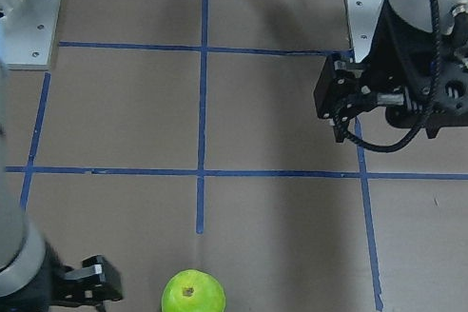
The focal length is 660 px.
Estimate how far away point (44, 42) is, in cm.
107.3
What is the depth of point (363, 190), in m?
0.972
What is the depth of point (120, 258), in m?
0.900
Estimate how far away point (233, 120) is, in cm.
102.3
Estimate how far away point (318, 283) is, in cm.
89.0
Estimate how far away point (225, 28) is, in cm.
111.8
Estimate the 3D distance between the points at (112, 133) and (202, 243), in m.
0.231
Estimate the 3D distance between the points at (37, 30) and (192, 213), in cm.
42.9
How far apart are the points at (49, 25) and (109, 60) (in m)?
0.121
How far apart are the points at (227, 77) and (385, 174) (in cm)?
29.9
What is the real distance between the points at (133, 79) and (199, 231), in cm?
29.5
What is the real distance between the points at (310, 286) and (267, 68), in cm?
39.3
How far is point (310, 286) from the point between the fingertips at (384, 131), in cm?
29.5
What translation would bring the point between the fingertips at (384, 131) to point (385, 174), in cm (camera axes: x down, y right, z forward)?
1.6, 6.8, 33.2
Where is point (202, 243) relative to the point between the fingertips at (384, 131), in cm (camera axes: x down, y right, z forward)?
11.7, -20.0, 25.5
